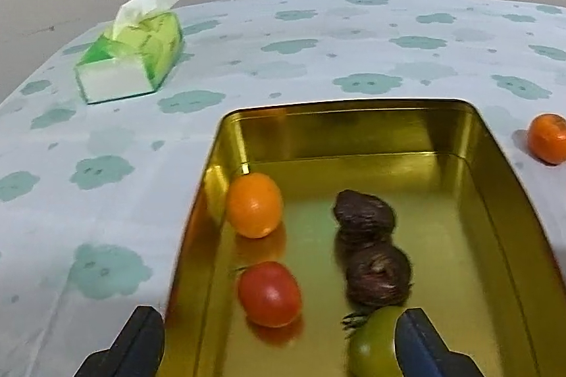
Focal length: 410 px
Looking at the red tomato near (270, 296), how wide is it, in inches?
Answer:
1.1 inches
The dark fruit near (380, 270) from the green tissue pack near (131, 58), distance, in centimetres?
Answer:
34.2 centimetres
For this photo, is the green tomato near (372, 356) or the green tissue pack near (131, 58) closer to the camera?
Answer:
the green tomato
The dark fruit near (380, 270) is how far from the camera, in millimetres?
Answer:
195 millimetres
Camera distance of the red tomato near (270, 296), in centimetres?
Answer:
19.2 centimetres
